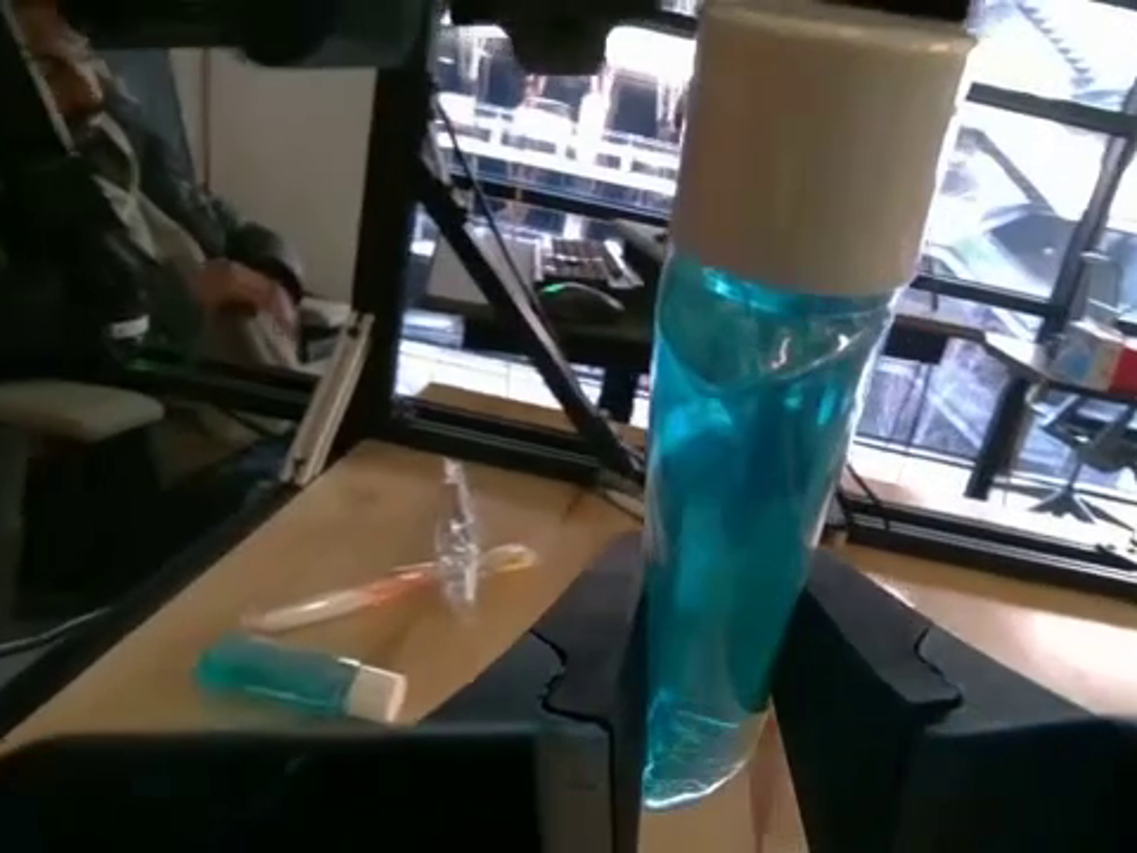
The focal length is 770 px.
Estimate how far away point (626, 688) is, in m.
0.068
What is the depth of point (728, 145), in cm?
6.2
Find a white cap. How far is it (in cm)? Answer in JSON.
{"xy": [827, 81], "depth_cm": 5.6}
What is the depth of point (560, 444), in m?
0.685
